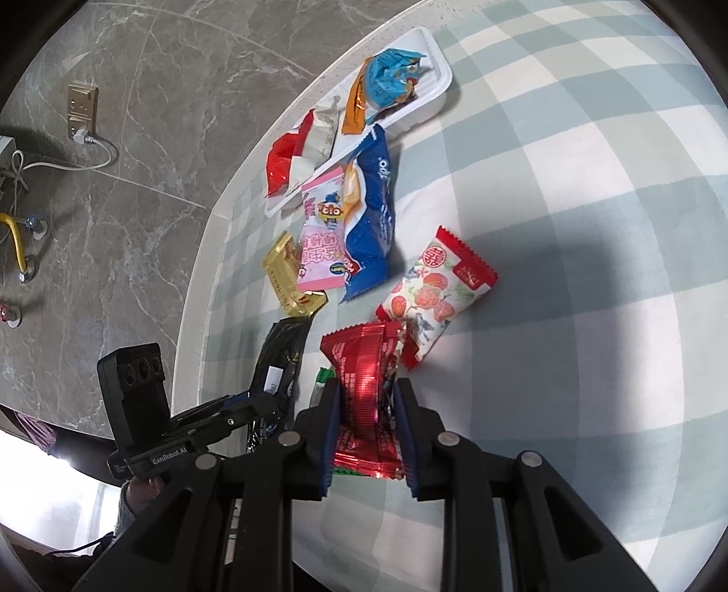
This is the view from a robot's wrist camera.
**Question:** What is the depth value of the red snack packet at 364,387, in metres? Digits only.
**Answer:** 0.112

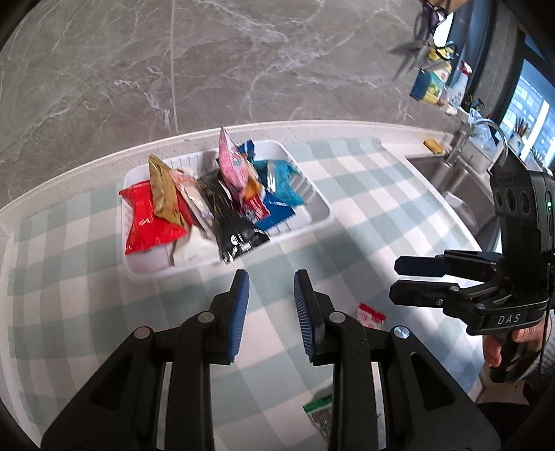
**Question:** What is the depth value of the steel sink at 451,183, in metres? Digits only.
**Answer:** 0.980

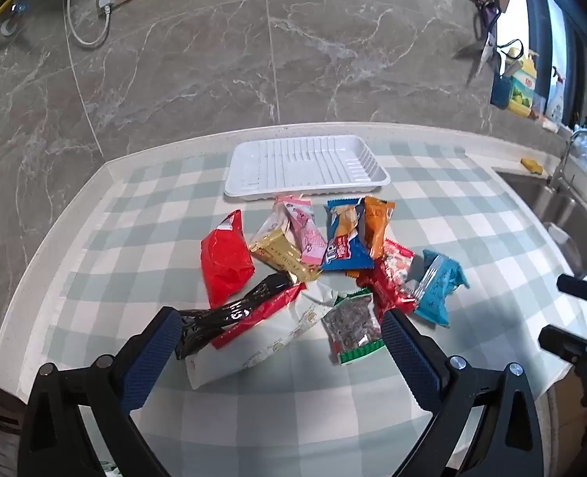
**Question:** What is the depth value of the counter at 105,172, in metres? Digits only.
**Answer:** 0.546

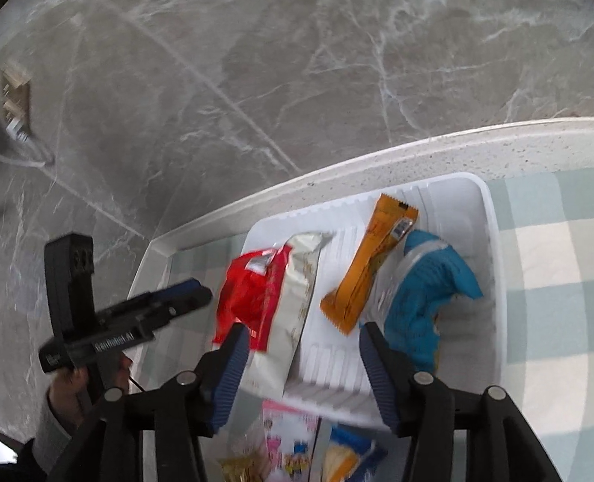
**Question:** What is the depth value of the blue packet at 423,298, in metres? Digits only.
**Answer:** 0.144

